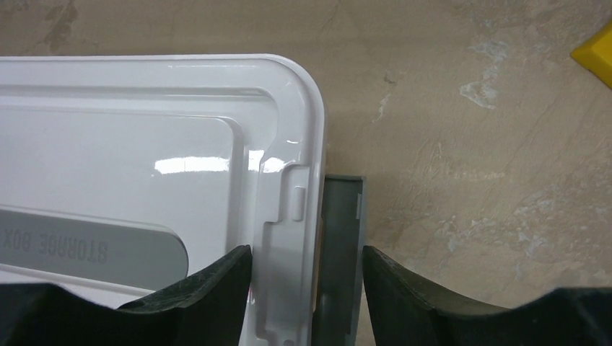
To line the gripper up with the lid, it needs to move 7.3 cm left.
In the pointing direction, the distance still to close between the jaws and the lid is 4.1 cm.
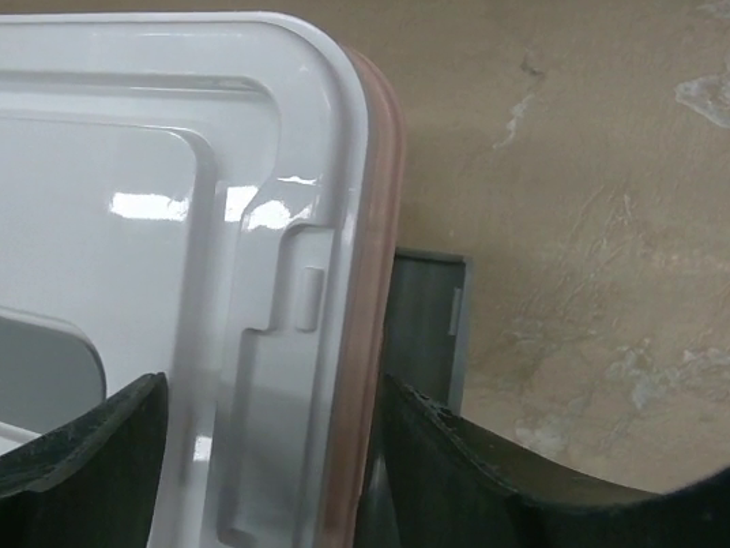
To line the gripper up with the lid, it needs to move 6.9 cm left.
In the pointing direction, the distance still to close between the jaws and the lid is 4.9 cm.
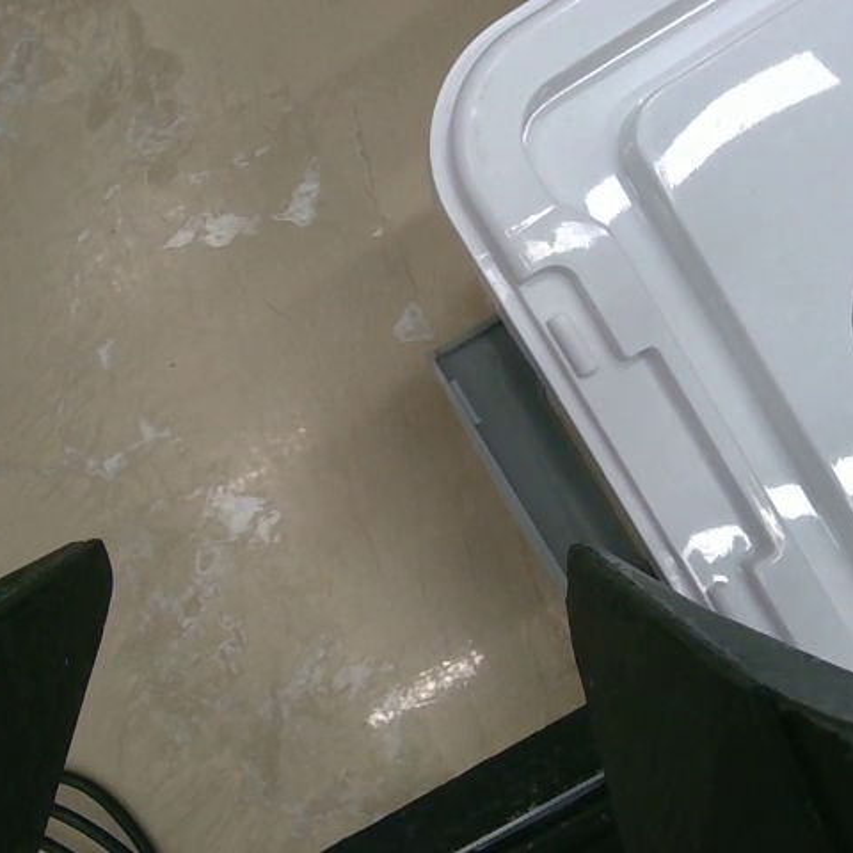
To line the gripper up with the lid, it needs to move 9.7 cm right.
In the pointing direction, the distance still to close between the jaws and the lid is 7.1 cm.
